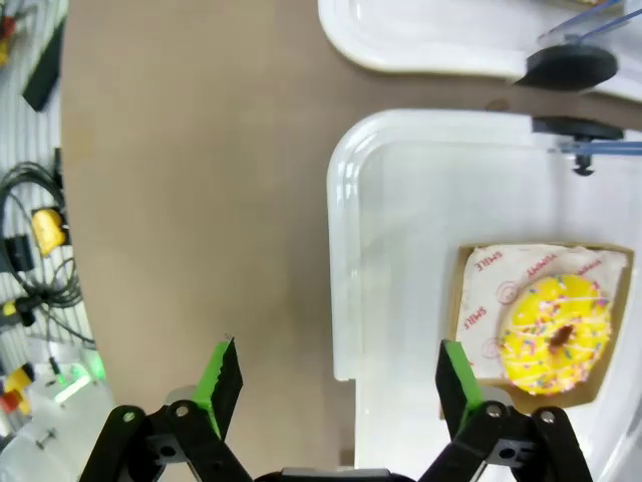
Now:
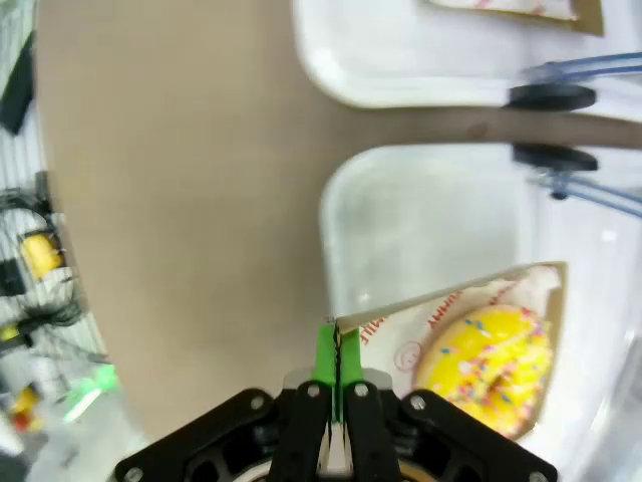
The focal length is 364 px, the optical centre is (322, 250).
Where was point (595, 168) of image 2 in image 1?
[620, 136]
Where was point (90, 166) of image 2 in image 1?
[103, 123]
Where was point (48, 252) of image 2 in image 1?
[57, 227]
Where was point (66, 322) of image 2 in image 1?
[62, 304]
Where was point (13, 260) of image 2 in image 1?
[25, 235]
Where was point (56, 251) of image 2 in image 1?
[62, 227]
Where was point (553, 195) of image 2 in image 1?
[576, 167]
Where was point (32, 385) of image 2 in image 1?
[25, 366]
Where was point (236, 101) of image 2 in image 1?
[253, 64]
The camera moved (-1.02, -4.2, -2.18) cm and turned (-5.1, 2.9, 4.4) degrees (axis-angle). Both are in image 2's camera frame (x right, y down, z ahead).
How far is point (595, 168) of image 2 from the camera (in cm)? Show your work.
Same point in image 1: (620, 136)
Lens distortion: too large to triangulate
Estimated depth ≈ 17.0 cm
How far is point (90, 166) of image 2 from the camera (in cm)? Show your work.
Same point in image 1: (103, 123)
Lens distortion: too large to triangulate
Estimated depth ≈ 25.4 cm
